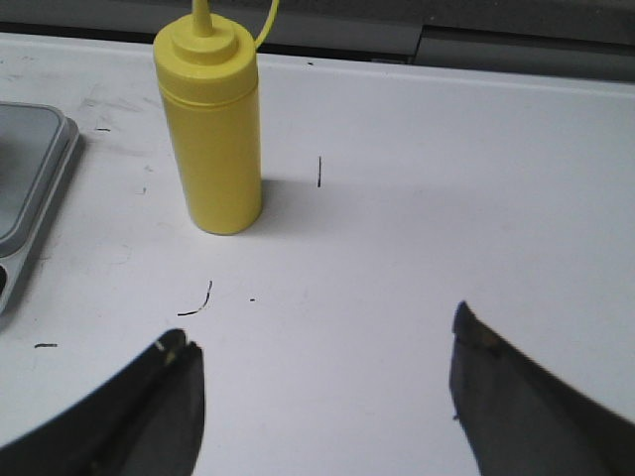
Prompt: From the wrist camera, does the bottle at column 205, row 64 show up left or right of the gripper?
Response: The bottle at column 205, row 64? left.

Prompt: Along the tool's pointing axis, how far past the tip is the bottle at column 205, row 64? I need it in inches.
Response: It's 7.8 in.

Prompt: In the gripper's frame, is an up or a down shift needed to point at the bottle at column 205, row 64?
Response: Shift up.

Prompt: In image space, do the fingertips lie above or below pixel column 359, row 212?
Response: The fingertips appear below pixel column 359, row 212 in the picture.

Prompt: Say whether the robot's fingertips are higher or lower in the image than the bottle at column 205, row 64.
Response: In the image, the robot's fingertips appear lower than the bottle at column 205, row 64.

